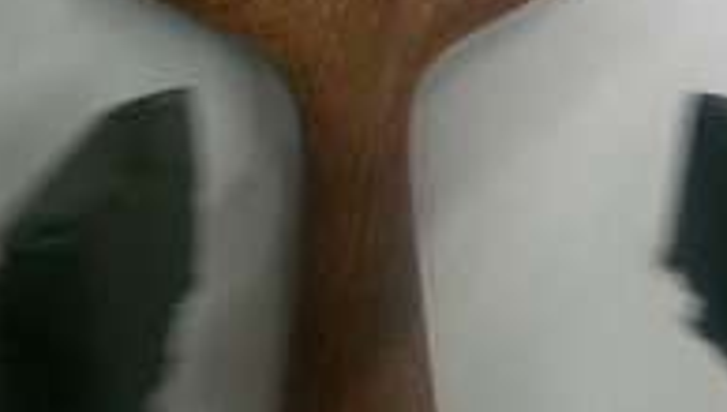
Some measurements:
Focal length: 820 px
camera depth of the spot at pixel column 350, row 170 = 12.3 cm
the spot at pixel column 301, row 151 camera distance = 12.5 cm
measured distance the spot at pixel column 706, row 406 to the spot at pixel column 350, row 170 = 8.6 cm
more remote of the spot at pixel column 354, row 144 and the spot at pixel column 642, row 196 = the spot at pixel column 642, row 196
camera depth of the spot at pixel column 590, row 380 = 15.2 cm
